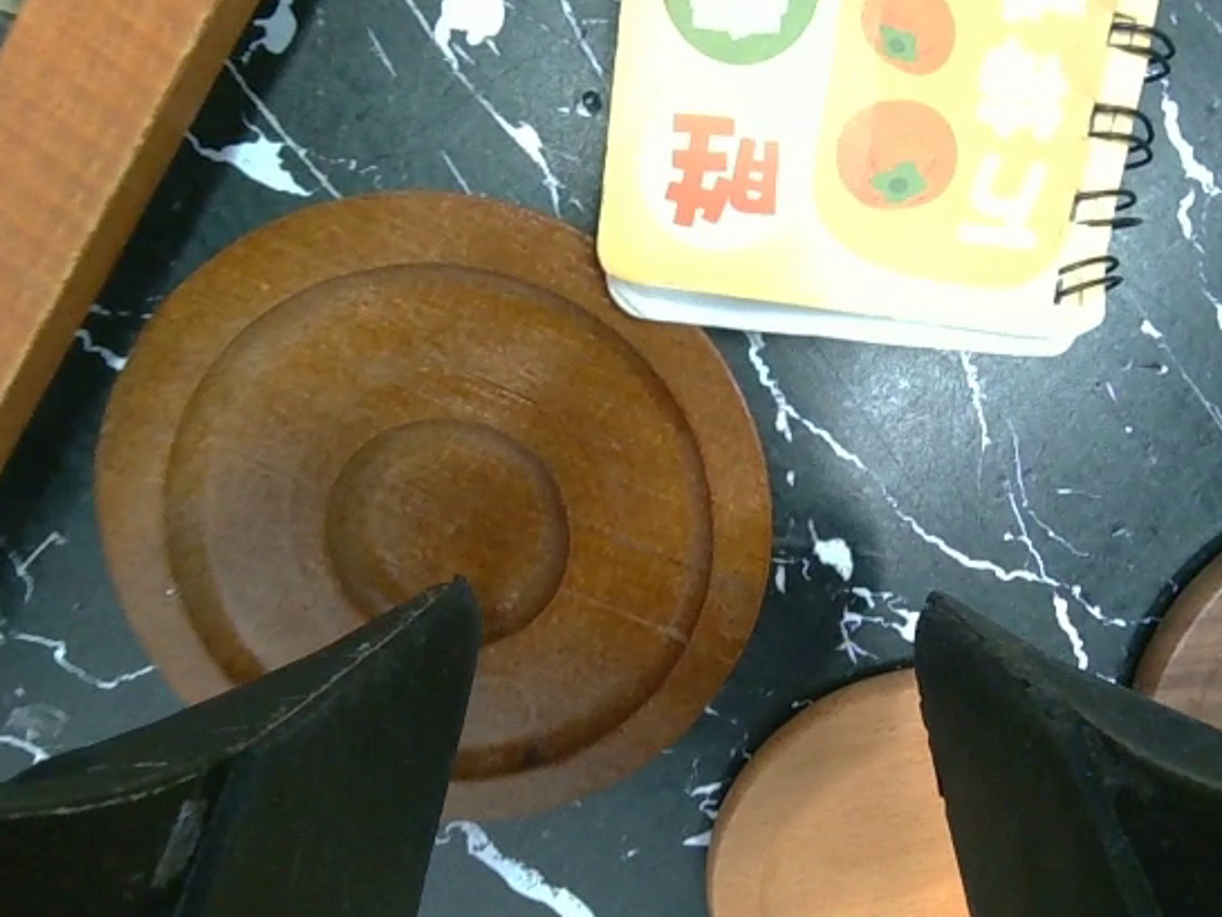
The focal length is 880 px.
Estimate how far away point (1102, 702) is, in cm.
9.4
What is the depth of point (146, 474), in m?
0.142
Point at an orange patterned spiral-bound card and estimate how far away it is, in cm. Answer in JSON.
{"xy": [875, 137], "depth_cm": 13.1}
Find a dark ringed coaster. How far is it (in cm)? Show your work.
Position in the image: (438, 485)
Edge pixels: (134, 354), (752, 629)
Apparent size = sqrt((752 - 134)**2 + (629 - 354)**2) = 676 px
True size ~ 10.9 cm
Depth = focal length * true size / apparent size = 880 * 10.9 / 676 = 14.2 cm
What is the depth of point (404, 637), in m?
0.118
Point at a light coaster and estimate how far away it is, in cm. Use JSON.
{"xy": [864, 855], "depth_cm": 17.5}
